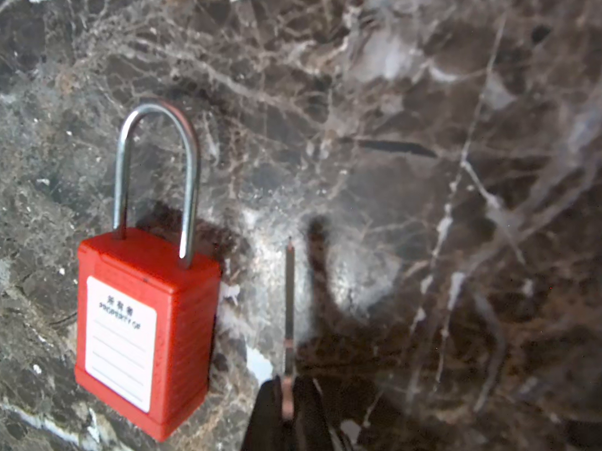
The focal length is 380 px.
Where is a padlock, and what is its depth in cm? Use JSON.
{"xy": [149, 285], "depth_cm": 9.8}
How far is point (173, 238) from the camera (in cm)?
11.9
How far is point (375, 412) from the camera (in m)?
0.10
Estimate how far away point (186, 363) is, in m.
0.10
